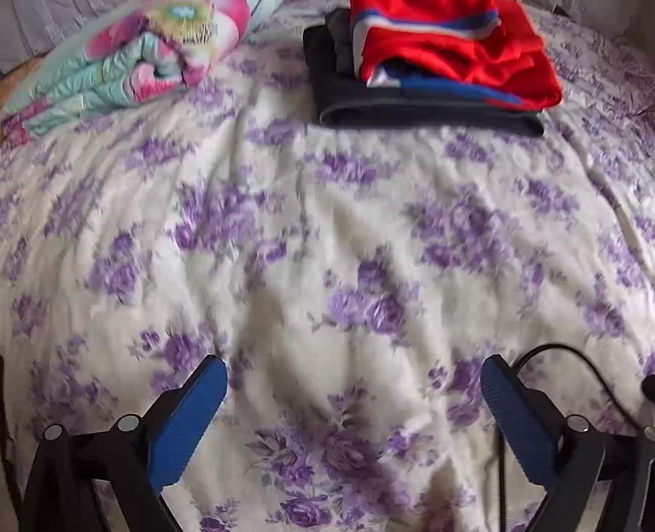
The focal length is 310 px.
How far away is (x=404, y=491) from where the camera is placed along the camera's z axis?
10.1cm

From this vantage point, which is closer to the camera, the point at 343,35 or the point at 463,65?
the point at 463,65

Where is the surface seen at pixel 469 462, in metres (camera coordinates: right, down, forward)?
(0.062, 0.088, 0.106)

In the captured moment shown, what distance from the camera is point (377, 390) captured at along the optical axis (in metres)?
0.129

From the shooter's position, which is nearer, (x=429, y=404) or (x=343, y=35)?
(x=429, y=404)

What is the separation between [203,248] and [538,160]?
276 millimetres

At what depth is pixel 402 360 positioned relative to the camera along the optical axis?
13.7 cm

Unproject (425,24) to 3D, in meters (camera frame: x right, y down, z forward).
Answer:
(0.092, -0.244, 0.228)

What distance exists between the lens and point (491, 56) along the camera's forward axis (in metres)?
0.205

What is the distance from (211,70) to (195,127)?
111 millimetres

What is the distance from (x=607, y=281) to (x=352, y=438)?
198mm

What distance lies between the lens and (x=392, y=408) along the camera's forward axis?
12.4 centimetres

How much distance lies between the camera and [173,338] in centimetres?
13.9

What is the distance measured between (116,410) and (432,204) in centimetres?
21.6

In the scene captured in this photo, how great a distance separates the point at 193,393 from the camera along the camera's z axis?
84mm

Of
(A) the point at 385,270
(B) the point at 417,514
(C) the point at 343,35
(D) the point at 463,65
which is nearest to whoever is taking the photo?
(B) the point at 417,514

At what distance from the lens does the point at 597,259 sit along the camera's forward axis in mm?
159
